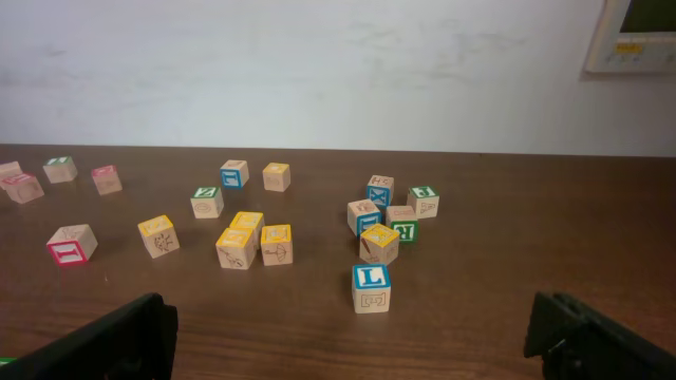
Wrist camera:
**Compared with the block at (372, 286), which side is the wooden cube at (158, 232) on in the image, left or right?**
left

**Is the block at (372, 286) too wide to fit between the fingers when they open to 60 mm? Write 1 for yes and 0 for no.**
0

